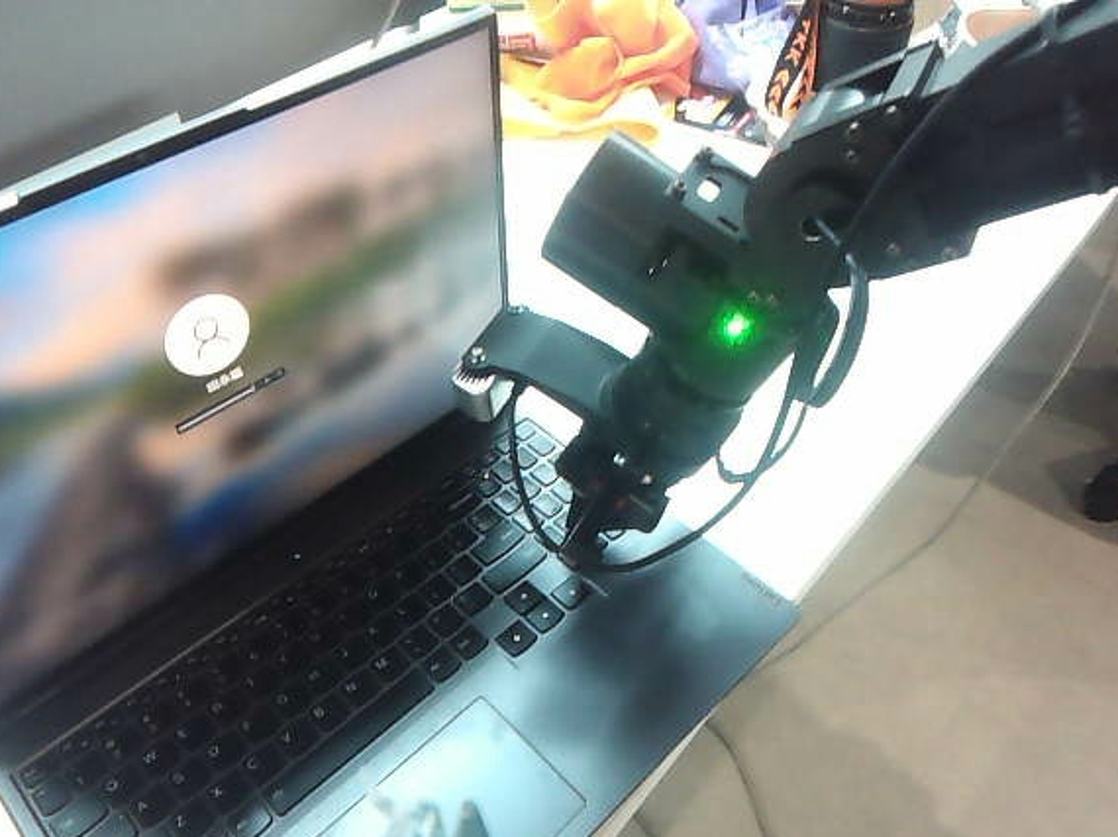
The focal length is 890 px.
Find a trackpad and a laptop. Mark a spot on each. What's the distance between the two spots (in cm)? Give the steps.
Trackpad: pixel (477, 759), depth ≈ 43.4 cm
Laptop: pixel (230, 592), depth ≈ 49.6 cm
Difference in the image plane ≈ 15.9 cm
Depth difference = 49.6 − 43.4 = 6.2 cm
Distance = √(difference in the image plane² + depth difference²) = √(15.9² + 6.2²) = 17.1 cm
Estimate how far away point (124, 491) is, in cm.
41.4
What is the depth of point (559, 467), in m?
0.44
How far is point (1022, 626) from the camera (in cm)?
135.4
